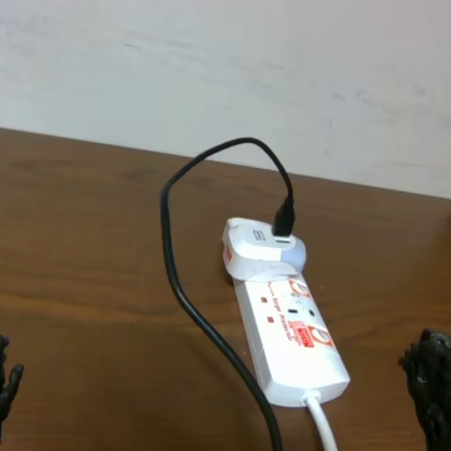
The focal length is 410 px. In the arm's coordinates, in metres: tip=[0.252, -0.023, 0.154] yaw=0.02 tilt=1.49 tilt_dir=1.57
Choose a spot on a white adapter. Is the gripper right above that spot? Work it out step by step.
White adapter: at (256, 246)
Where the gripper would land: below the picture
Gap right in the picture ≈ 0.067 m
Gap up in the picture ≈ 0.230 m
Picture right, in the arm's axes = (cos(yaw), sin(yaw)) = (cos(0.02), sin(0.02)) = (1.000, 0.020)
Picture up, in the arm's axes = (-sin(yaw), cos(yaw)) = (-0.020, 1.000)
Move = gap right * picture right + gap up * picture up = 0.067 * (1.000, 0.020) + 0.230 * (-0.020, 1.000) = (0.062, 0.231) m
Target = tip + move = (0.252, -0.023) + (0.062, 0.231) = (0.314, 0.208) m
Length of the move = sqrt(0.062^2 + 0.231^2) = 0.239 m
Lined up (within 0.02 m)? 0.239 >= 0.02, so no
